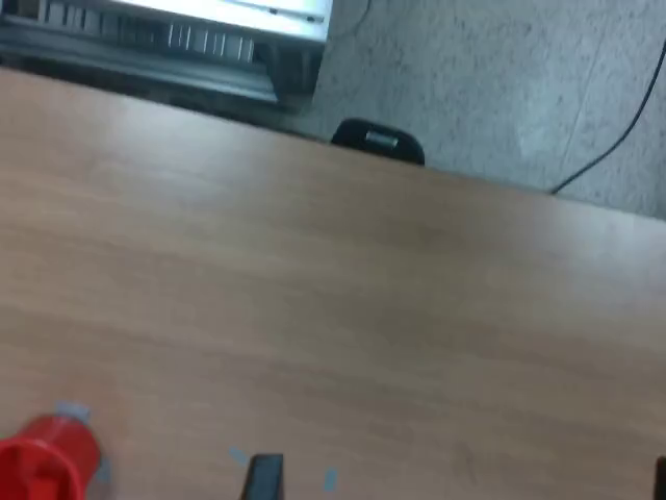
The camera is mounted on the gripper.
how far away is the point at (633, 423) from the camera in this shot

The camera is 63.3 centimetres from the point at (633, 423).

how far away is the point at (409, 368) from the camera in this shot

The camera is 61.3 centimetres from the point at (409, 368).

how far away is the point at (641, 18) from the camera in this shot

The camera is 128.9 centimetres from the point at (641, 18).

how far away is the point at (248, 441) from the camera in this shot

The camera is 61.5 centimetres from the point at (248, 441).

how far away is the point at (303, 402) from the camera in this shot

The camera is 61.2 centimetres from the point at (303, 402).

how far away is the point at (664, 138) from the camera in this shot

The camera is 131.8 centimetres from the point at (664, 138).

